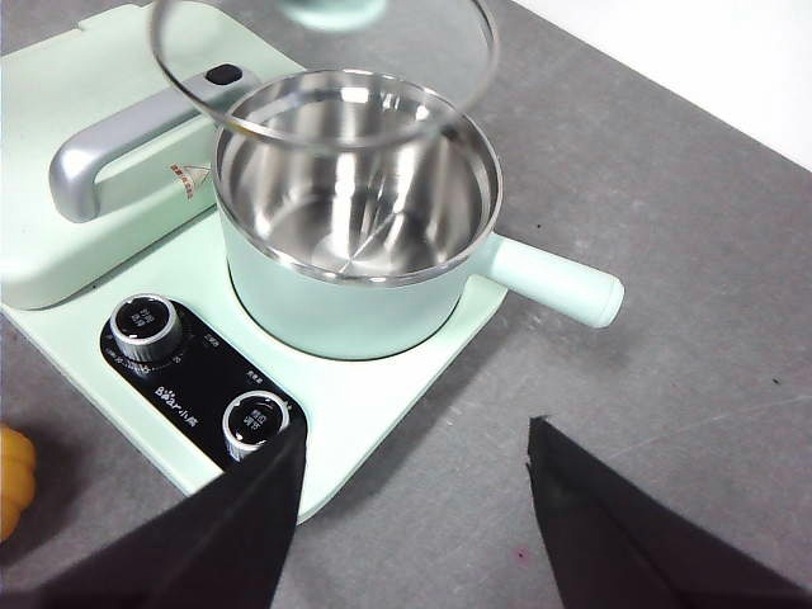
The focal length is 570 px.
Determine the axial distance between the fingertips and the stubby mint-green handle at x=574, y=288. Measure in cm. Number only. 19.5
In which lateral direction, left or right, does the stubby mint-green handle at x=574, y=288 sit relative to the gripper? right
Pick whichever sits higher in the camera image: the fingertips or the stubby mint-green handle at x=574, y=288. the stubby mint-green handle at x=574, y=288
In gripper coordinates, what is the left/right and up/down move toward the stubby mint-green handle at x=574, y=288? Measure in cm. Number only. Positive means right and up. (8.7, -3.6)
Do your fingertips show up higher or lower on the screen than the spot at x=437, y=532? higher
